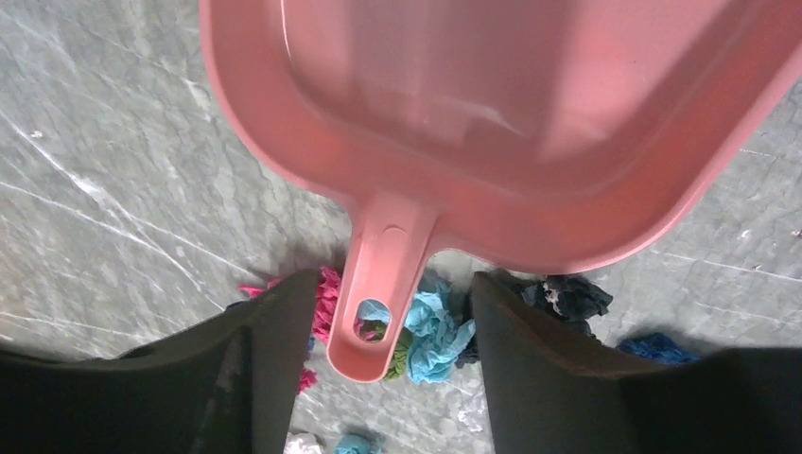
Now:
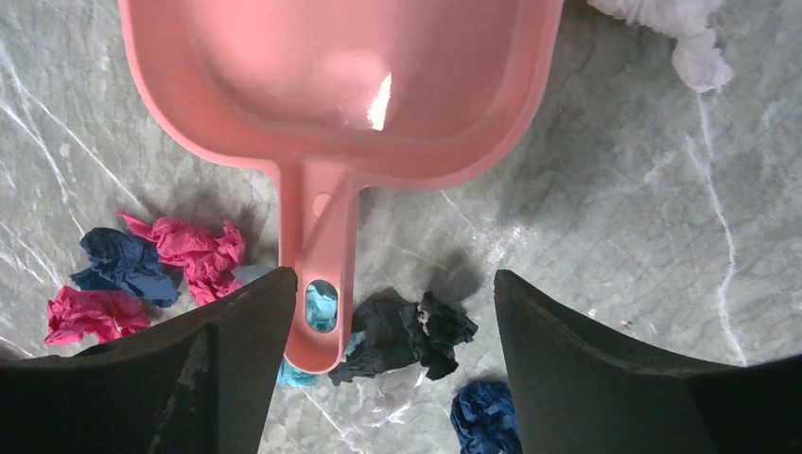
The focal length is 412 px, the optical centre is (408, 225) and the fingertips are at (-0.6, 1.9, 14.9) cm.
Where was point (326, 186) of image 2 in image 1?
[400, 221]
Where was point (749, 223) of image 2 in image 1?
out of view
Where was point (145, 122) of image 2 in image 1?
[223, 207]
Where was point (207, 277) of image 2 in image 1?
[325, 323]
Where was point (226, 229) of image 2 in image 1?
[324, 273]
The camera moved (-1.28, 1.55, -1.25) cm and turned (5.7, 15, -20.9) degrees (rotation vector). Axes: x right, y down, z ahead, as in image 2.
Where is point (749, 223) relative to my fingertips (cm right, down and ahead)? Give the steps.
In image 1: out of view, so can't triangulate
Estimated depth ≈ 14.8 cm
Right of the camera ≈ 12.4 cm
Down from the camera ≈ -0.1 cm
From the fingertips = (right, down, depth) - fingertips = (12.4, -0.1, 14.8) - (-0.6, 1.9, 14.9) = (13.0, -2.0, -0.1) cm
Between the fingers? no
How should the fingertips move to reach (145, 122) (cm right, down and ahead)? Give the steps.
In image 1: (223, 207)
Lens distortion: small
Without the rotation = (223, 207) rotated by (-5.7, -15, 20.9) degrees = (93, 151)
Disparity in x = 93 - 145 = -52 px
Pixels from centre = 93 - 408 = -315 px
Depth = (focal length · move right - pixels from centre · move ahead) / disparity = (412 · (-1.28) - (-315) · (-1.25)) / (-52) = (-527.36 - 393.75) / (-52) = -921.11 / (-52) = 17.7 cm
Right of the camera ≈ -11.5 cm
Down from the camera ≈ -4.5 cm
From the fingertips = (right, down, depth) - fingertips = (-11.5, -4.5, 17.7) - (-0.6, 1.9, 14.9) = (-10.9, -6.4, 2.8) cm
Between the fingers? no
